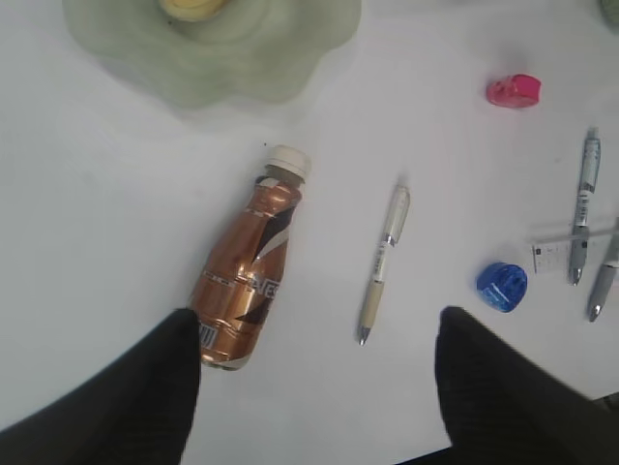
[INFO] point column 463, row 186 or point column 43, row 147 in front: Point column 43, row 147.
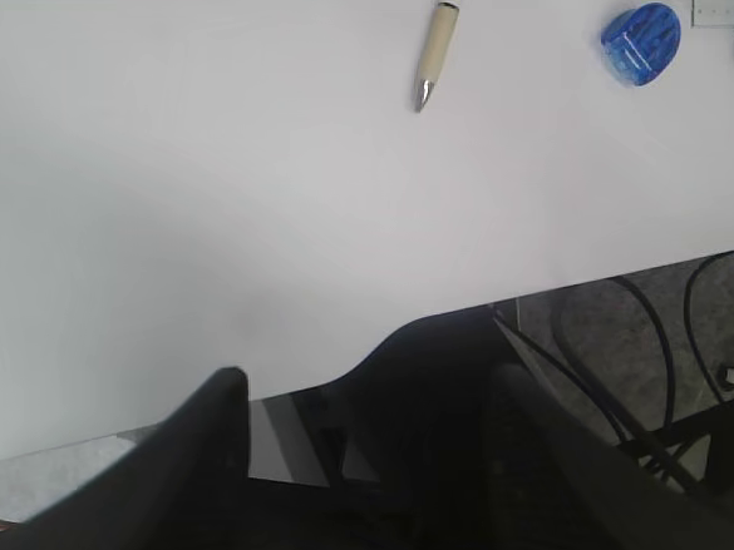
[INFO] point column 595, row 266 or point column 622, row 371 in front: Point column 595, row 266.
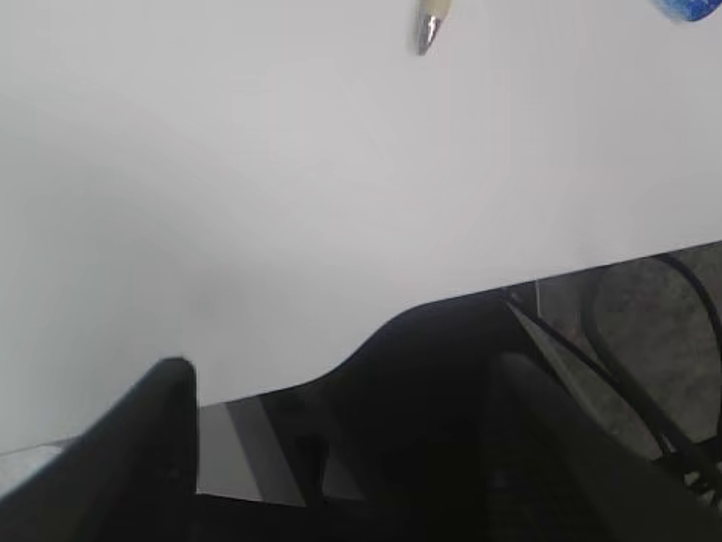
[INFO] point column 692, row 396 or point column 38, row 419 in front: Point column 38, row 419.
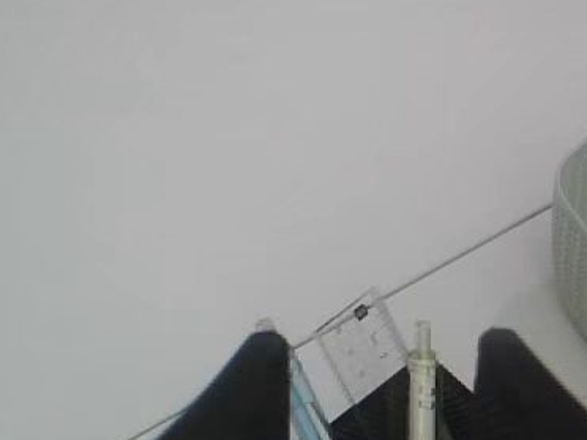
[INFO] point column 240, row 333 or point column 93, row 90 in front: Point column 240, row 333.
